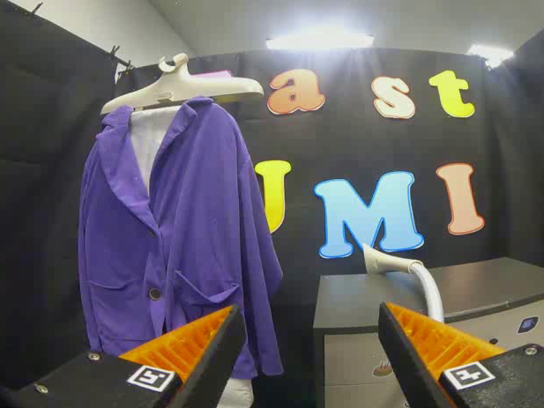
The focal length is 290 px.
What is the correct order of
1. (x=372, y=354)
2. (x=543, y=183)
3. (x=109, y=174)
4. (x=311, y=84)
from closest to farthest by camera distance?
(x=372, y=354) → (x=109, y=174) → (x=543, y=183) → (x=311, y=84)

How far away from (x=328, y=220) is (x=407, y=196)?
29.6cm

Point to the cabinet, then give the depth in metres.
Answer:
(495, 289), 0.393 metres

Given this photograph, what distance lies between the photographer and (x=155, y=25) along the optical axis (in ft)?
7.63

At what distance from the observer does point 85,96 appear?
109.6cm

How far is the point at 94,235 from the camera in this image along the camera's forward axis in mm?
485

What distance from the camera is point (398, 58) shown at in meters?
1.05

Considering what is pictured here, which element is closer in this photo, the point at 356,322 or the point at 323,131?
the point at 356,322

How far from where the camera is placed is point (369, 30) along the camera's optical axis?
2481 mm

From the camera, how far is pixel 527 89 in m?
0.71

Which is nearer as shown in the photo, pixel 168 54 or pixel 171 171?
pixel 171 171

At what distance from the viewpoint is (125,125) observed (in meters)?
0.52

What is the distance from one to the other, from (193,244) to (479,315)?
1.547ft

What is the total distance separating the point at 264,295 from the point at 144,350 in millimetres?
373

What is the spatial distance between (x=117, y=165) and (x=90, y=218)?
0.440ft

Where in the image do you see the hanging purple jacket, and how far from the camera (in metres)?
(178,227), 0.449 metres

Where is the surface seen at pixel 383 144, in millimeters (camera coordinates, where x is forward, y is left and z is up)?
(981, -407, 247)

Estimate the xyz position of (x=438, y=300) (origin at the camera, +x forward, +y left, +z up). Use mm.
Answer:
(371, -250, -179)

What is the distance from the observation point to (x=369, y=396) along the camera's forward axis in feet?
1.21
